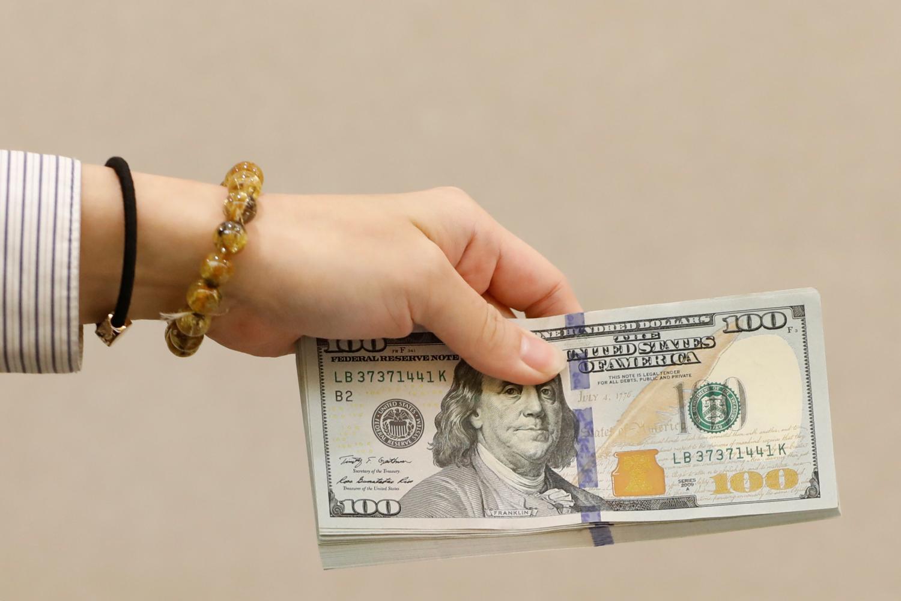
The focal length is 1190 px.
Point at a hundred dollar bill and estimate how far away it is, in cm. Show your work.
Pixel: (576, 424)
Opposite edges: (310, 451), (828, 402)
Span in the image = √((828 - 310)² + (451 - 402)²) = 520 px
True span ≈ 16.3 cm
Distance = focal length × true span / span in the image = 1190 × 16.3 / 520 = 37.3 cm
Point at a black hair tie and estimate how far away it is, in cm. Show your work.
Pixel: (129, 256)
Opposite edges: (109, 344), (124, 158)
Span in the image = √((124 - 109)² + (344 - 158)²) = 187 px
True span ≈ 5.2 cm
Distance = focal length × true span / span in the image = 1190 × 5.2 / 187 = 33.1 cm
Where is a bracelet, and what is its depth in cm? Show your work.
Pixel: (215, 262)
Opposite edges: (178, 356), (255, 165)
Span in the image = √((255 - 178)² + (356 - 165)²) = 206 px
True span ≈ 5.8 cm
Distance = focal length × true span / span in the image = 1190 × 5.8 / 206 = 33.5 cm
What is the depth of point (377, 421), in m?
0.374
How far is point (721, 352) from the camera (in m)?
0.371
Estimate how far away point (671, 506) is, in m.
0.369
